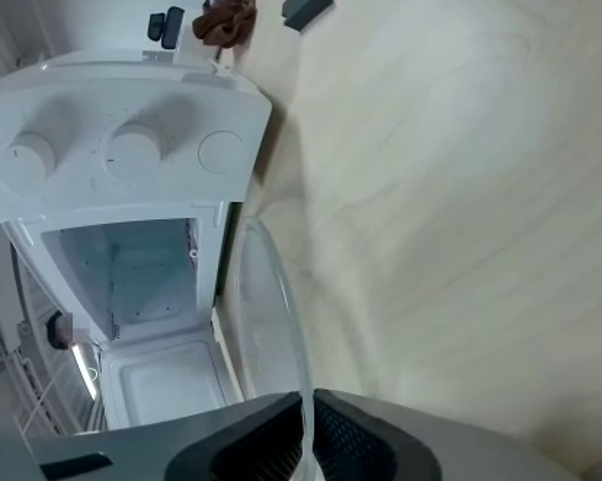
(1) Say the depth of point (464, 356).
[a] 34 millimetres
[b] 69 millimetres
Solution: b
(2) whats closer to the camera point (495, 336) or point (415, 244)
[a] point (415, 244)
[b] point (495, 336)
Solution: b
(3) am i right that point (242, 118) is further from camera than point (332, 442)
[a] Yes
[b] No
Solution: a
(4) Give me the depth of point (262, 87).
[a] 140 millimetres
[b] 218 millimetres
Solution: b
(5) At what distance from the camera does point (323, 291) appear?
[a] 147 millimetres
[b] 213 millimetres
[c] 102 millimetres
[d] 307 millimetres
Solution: a
